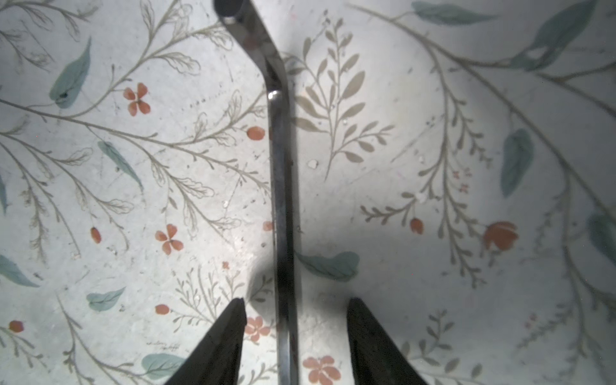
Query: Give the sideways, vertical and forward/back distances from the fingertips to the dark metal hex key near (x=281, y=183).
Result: Left 0.5 cm, up 4.8 cm, forward 2.1 cm
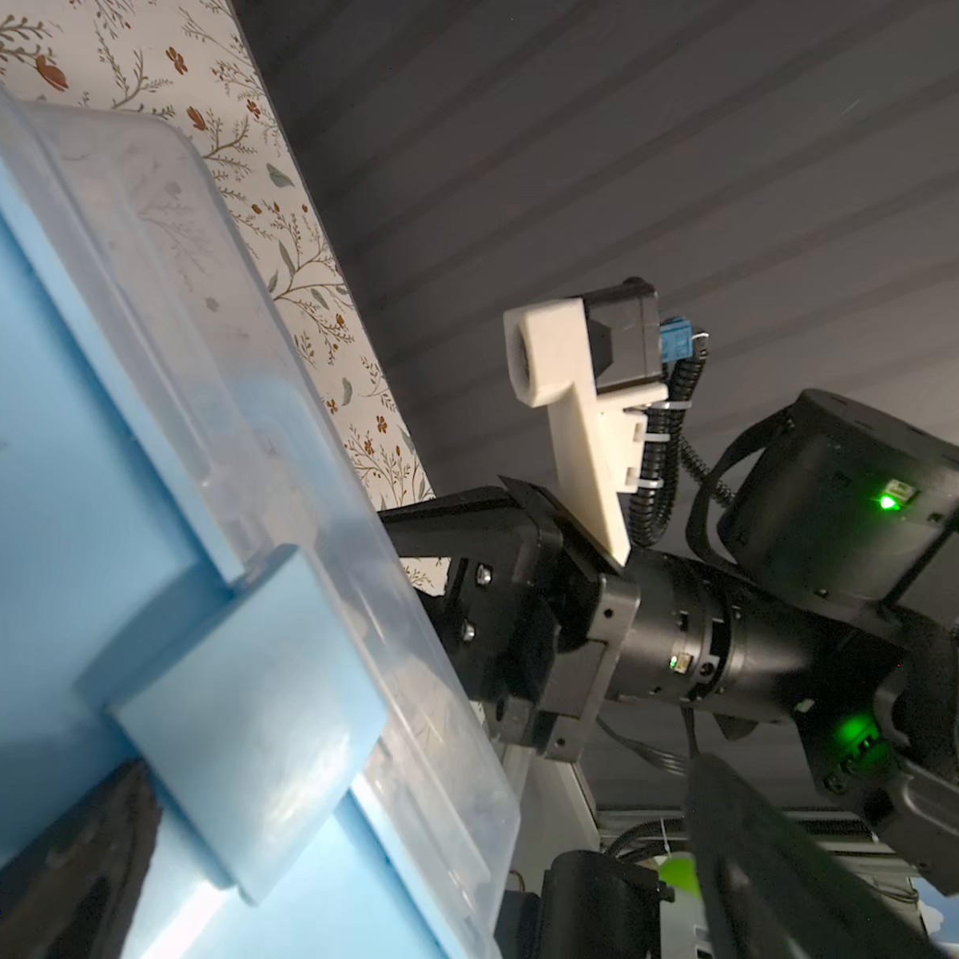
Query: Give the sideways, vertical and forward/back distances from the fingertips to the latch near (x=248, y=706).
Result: Left 3.1 cm, up 0.7 cm, forward 1.2 cm
